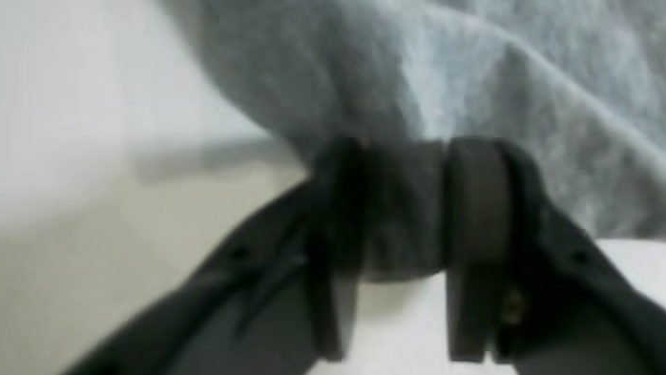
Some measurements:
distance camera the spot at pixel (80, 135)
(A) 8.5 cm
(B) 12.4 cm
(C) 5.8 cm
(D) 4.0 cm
(B)
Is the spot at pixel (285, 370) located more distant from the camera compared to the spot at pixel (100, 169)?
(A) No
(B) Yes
(A)
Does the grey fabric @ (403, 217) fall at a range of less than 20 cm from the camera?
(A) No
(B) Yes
(B)
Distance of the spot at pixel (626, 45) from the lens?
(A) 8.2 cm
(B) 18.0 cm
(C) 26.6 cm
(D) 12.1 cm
(D)
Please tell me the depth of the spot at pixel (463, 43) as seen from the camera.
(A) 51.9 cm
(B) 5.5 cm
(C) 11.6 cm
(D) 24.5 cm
(C)
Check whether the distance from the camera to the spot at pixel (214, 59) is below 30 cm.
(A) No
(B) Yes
(B)
